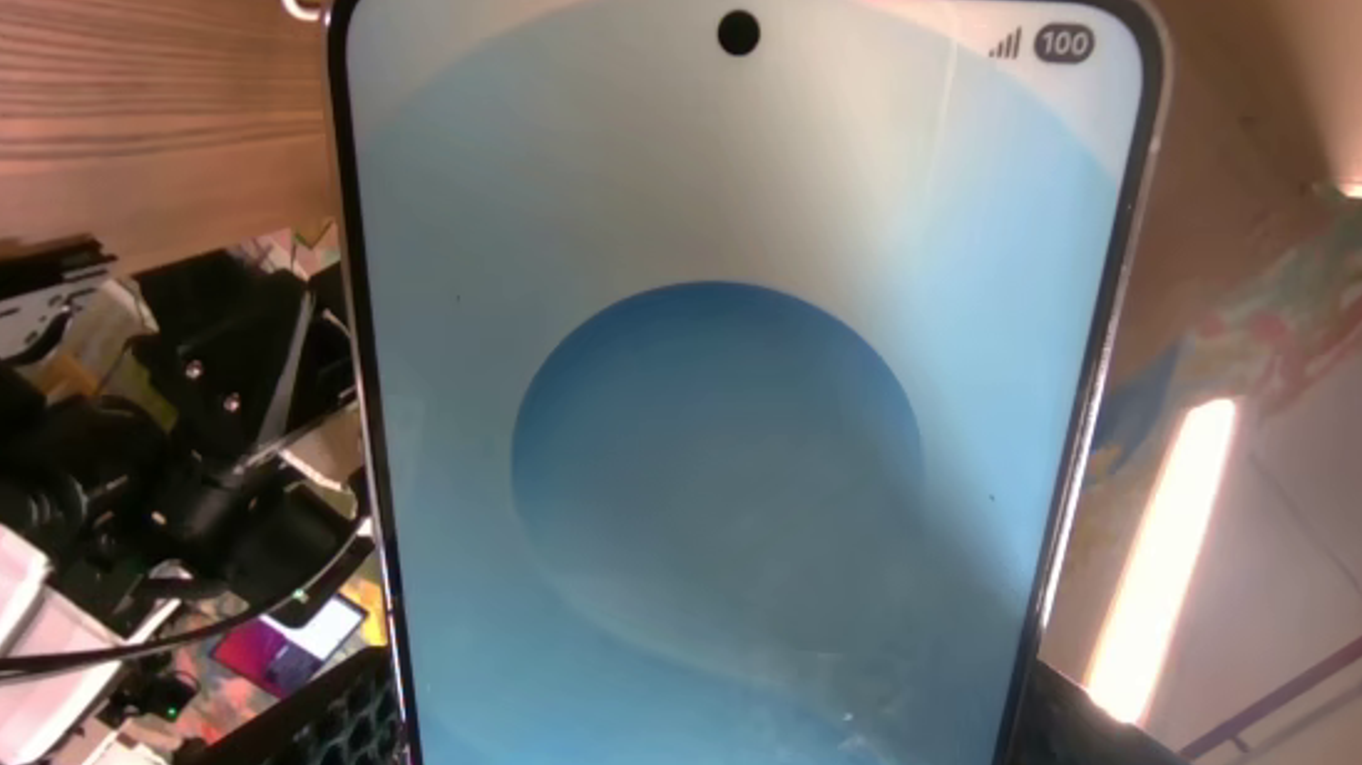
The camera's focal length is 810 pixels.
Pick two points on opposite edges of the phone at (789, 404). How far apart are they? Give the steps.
Actual span ≈ 6.9 cm
Opposite edges: (364, 404), (1092, 404)
Span in the image = 1092 - 364 = 728 px
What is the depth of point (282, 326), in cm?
33.1
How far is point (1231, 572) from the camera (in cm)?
168.0
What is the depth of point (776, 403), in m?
0.08
